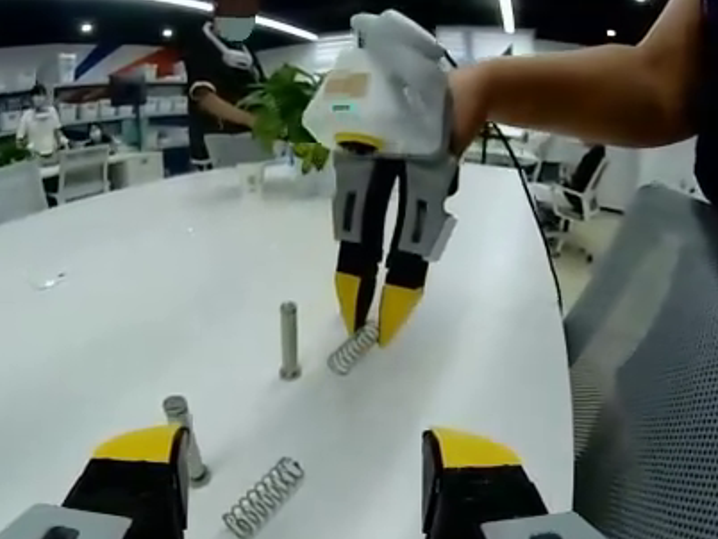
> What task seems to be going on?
Someone is using a hand-held gripper to pick up or place a small part on the table.
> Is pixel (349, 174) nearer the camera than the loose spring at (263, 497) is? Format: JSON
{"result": false}
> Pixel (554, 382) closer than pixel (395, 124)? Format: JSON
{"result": false}
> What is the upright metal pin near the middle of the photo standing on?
The white table.
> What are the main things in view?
A white table with metal springs, metal pins, a green plant, grippers with yellow tips, chairs and people in an office.
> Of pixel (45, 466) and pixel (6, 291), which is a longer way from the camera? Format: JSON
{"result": "pixel (6, 291)"}
